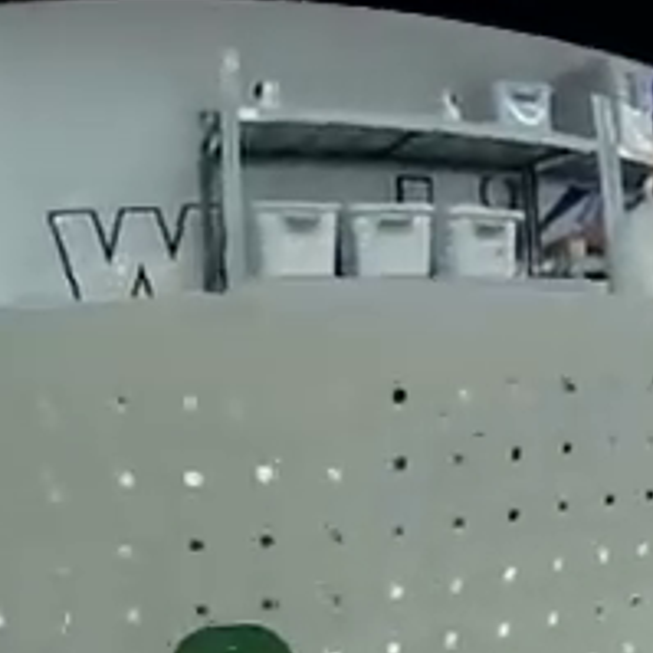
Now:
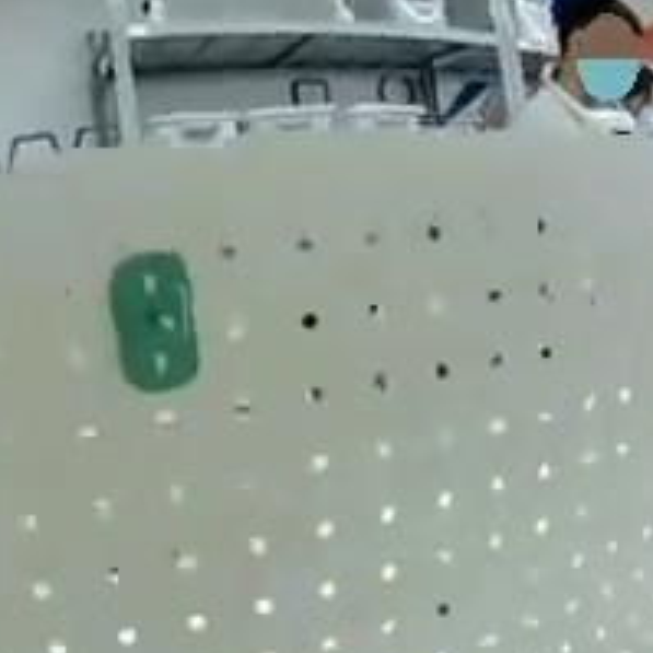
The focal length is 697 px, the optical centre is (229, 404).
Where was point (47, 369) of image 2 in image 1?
[112, 481]
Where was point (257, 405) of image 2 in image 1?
[307, 534]
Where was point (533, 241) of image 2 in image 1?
[592, 390]
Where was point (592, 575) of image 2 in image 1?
out of view
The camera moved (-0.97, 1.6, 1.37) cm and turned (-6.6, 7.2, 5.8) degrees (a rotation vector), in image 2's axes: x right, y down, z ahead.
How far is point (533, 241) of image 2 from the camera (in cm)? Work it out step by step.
In image 1: (592, 390)
Lens distortion: too large to triangulate
Depth ≈ 25.1 cm
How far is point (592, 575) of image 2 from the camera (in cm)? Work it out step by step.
In image 1: out of view, so can't triangulate
Depth ≈ 29.9 cm
